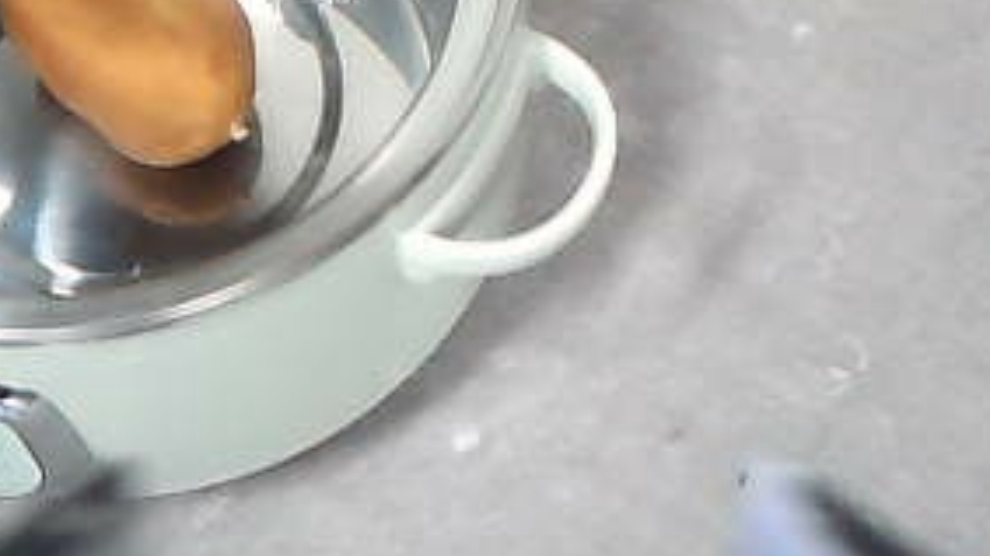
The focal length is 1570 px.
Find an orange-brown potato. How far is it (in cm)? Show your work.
Location: (138, 40)
Edge pixels: (42, 82), (246, 21)
Size in pixels = sqrt((246 - 42)**2 + (82 - 21)**2) = 213 px
Actual size ~ 6.1 cm
Depth = focal length * actual size / size in pixels = 1570 * 6.1 / 213 = 45.0 cm
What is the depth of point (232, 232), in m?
0.488
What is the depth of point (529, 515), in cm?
48.3
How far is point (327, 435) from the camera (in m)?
0.462
